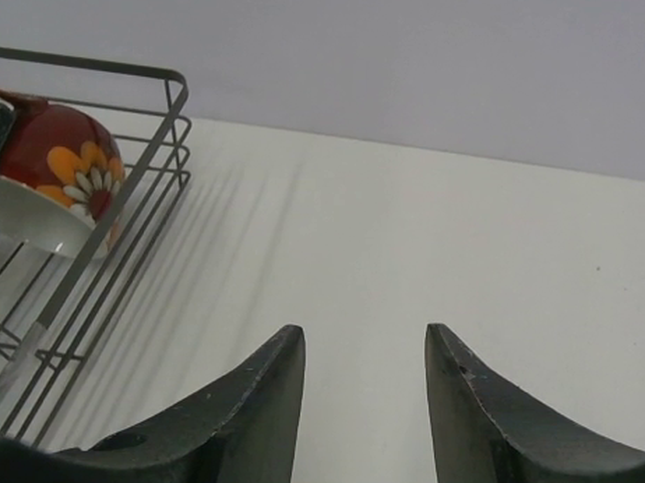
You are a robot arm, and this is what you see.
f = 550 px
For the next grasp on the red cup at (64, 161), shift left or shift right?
left
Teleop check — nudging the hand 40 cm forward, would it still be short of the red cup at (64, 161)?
no
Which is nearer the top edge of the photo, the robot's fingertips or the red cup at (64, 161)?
the red cup at (64, 161)
